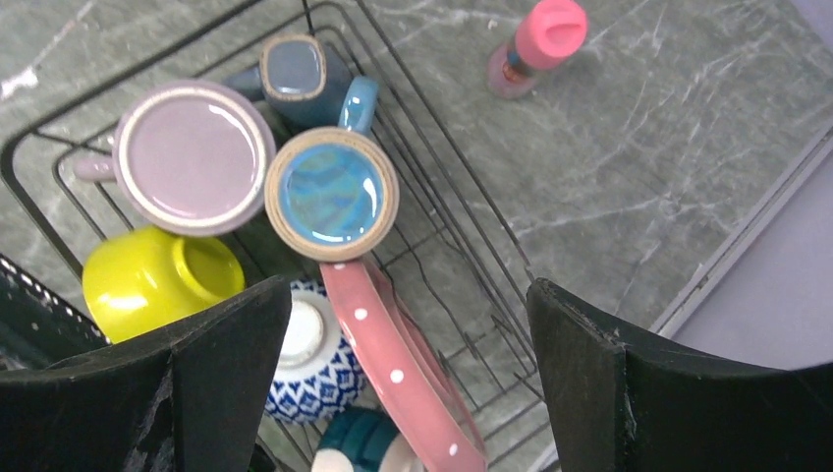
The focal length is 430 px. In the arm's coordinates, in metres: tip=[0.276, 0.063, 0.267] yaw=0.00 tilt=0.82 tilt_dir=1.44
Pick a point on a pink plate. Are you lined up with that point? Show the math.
Pink plate: at (417, 392)
Spot straight below the gripper: (383, 238)
Error right in the image: about 0.012 m
Error up in the image: about -0.071 m
Image right, in the arm's axes = (cos(yaw), sin(yaw)) = (cos(0.00), sin(0.00)) = (1.000, 0.000)
Image up, in the arm's axes = (-sin(yaw), cos(yaw)) = (0.000, 1.000)
Move = error right * image right + error up * image up = 0.012 * (1.000, 0.000) + (-0.071) * (0.000, 1.000) = (0.012, -0.071) m
Goal = tip + move = (0.276, 0.063) + (0.012, -0.071) = (0.288, -0.008) m
Length of the move = sqrt(0.012^2 + (-0.071)^2) = 0.072 m
Lined up (within 0.02 m)? 0.072 >= 0.02, so no
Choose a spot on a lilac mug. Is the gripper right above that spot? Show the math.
Lilac mug: at (194, 149)
Spot straight below the gripper: (383, 238)
Error right in the image: about -0.127 m
Error up in the image: about 0.067 m
Image right, in the arm's axes = (cos(yaw), sin(yaw)) = (cos(0.00), sin(0.00)) = (1.000, 0.000)
Image up, in the arm's axes = (-sin(yaw), cos(yaw)) = (0.000, 1.000)
Move = error right * image right + error up * image up = -0.127 * (1.000, 0.000) + 0.067 * (0.000, 1.000) = (-0.127, 0.067) m
Goal = tip + move = (0.276, 0.063) + (-0.127, 0.067) = (0.149, 0.130) m
Length of the move = sqrt((-0.127)^2 + 0.067^2) = 0.144 m
Lined up (within 0.02 m)? 0.144 >= 0.02, so no
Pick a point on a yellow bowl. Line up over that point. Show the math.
Yellow bowl: at (160, 274)
Spot straight below the gripper: (383, 238)
Error right in the image: about -0.146 m
Error up in the image: about -0.014 m
Image right, in the arm's axes = (cos(yaw), sin(yaw)) = (cos(0.00), sin(0.00)) = (1.000, 0.000)
Image up, in the arm's axes = (-sin(yaw), cos(yaw)) = (0.000, 1.000)
Move = error right * image right + error up * image up = -0.146 * (1.000, 0.000) + (-0.014) * (0.000, 1.000) = (-0.146, -0.014) m
Goal = tip + move = (0.276, 0.063) + (-0.146, -0.014) = (0.130, 0.049) m
Length of the move = sqrt((-0.146)^2 + (-0.014)^2) = 0.147 m
Lined up before the move (within 0.02 m)? 0.147 >= 0.02, so no
